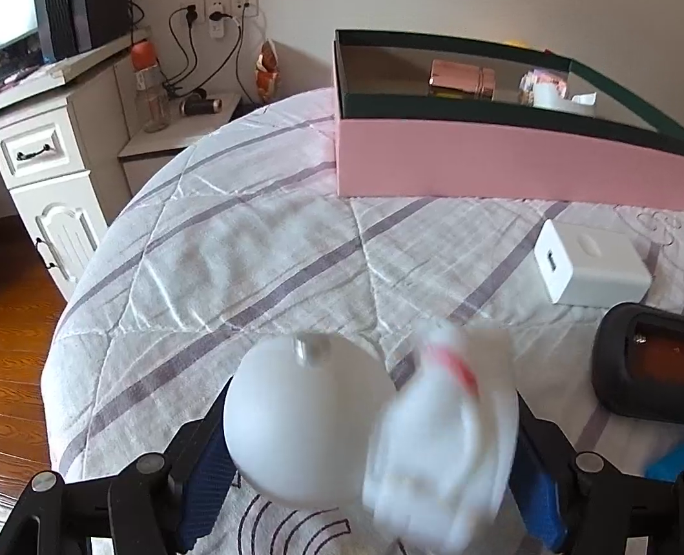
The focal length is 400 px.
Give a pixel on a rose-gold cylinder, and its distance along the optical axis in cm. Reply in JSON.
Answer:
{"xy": [463, 79], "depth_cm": 27.5}

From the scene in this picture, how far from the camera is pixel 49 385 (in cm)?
12.7

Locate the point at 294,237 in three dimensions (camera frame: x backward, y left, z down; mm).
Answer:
(-188, 23, -19)

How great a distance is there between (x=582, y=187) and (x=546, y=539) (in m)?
0.222

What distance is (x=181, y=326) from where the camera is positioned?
0.146 m

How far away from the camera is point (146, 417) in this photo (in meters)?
0.117

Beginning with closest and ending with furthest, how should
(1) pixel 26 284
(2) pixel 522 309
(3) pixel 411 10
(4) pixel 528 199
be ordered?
(2) pixel 522 309, (4) pixel 528 199, (3) pixel 411 10, (1) pixel 26 284

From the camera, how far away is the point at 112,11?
0.795m

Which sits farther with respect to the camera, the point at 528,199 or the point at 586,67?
the point at 586,67

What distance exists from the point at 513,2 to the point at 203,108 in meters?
1.072

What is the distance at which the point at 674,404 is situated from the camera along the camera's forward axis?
9.8 cm

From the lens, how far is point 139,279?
0.537 feet

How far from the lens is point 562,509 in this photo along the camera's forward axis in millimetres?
58

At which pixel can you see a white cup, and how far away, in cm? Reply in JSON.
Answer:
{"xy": [554, 100], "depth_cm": 22.3}

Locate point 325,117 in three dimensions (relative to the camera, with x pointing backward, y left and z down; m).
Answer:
(-0.302, 0.015, -0.128)

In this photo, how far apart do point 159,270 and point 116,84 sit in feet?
3.294

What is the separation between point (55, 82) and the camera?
0.615 metres

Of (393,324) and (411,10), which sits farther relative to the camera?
(411,10)

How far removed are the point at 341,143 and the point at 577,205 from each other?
15.3 centimetres
